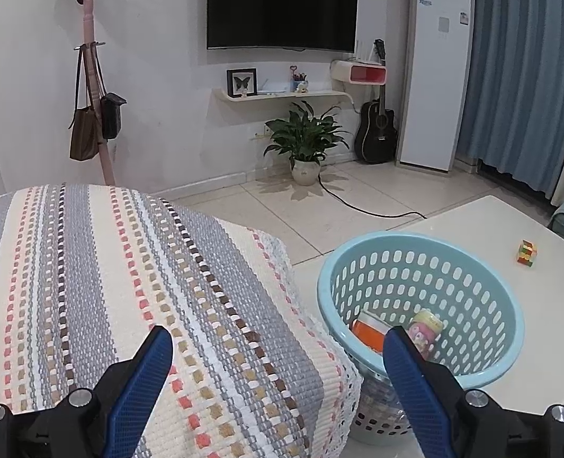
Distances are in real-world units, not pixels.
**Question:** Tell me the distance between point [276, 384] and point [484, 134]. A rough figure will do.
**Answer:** 291 centimetres.

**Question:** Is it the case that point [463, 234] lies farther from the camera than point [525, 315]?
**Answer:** Yes.

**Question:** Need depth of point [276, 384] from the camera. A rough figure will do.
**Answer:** 18 centimetres.

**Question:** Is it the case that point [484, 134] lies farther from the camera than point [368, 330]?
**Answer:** Yes.

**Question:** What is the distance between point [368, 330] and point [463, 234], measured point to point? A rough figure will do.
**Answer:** 67 centimetres.

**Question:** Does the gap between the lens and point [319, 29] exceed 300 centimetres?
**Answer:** No.

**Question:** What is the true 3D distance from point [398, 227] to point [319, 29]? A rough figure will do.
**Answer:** 137 centimetres.

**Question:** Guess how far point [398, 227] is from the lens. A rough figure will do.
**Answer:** 175 centimetres.

